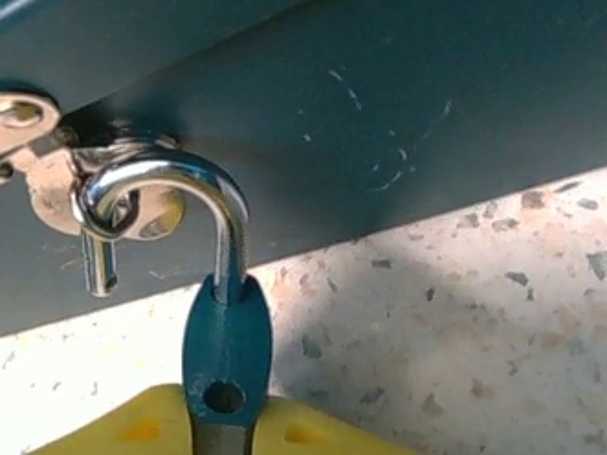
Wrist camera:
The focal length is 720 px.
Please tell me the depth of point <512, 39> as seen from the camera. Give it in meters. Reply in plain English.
The camera sees point <512, 39> at a depth of 0.075 m.

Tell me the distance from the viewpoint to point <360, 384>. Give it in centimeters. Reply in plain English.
From the lens, point <360, 384> is about 11.3 cm away.

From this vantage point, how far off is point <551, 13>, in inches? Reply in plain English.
Point <551, 13> has a depth from the camera of 2.8 in.

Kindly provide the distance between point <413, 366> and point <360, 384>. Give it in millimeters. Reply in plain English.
The distance of point <413, 366> from point <360, 384> is about 9 mm.

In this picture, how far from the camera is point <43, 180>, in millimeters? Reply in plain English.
Along the camera's viewing axis, point <43, 180> is 85 mm out.

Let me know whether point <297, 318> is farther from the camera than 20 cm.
nope

